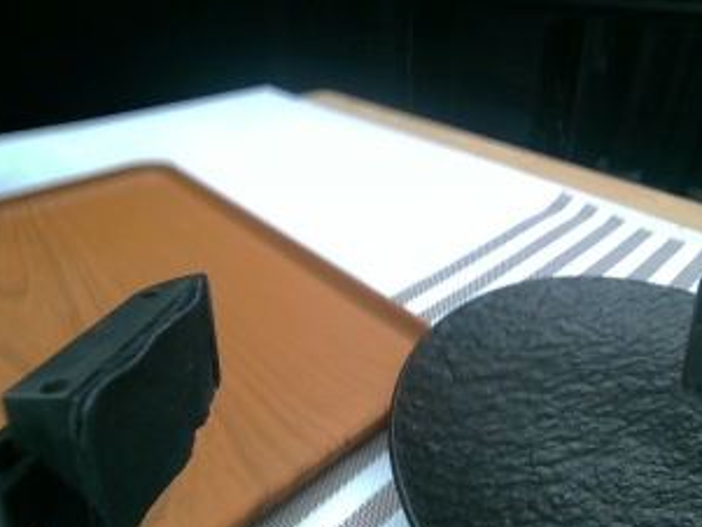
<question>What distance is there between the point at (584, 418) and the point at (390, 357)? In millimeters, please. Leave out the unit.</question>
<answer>96</answer>
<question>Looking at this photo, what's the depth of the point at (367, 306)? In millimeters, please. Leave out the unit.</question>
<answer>292</answer>
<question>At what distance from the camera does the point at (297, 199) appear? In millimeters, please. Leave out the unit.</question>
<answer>437</answer>
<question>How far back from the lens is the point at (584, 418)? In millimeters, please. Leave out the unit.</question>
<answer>208</answer>
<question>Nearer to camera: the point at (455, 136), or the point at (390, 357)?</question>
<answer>point at (390, 357)</answer>
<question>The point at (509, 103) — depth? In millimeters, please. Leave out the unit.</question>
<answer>1661</answer>
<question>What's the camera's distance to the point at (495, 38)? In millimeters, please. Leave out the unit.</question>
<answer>1590</answer>
